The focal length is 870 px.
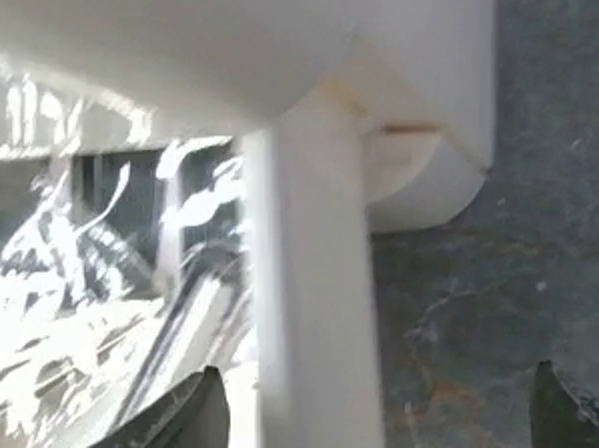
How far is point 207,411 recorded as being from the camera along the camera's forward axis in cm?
13.1

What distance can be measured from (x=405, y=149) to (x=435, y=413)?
0.338 feet

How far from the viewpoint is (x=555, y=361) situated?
0.848 feet

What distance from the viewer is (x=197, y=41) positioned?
11.5 cm

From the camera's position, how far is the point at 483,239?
0.884 feet

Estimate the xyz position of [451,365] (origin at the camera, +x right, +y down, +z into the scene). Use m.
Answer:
(0.049, 0.045, 0.269)

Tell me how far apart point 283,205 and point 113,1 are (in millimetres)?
51

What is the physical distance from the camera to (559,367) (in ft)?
0.846

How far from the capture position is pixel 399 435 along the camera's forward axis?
0.273m

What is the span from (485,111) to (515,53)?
0.096 ft

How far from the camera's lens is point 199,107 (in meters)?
0.130

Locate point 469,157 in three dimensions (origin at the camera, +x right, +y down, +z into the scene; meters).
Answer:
(0.048, -0.018, 0.240)

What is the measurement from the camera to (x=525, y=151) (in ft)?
0.876

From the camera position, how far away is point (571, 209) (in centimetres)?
26.1

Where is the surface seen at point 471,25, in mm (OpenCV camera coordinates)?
(48, -54, 236)
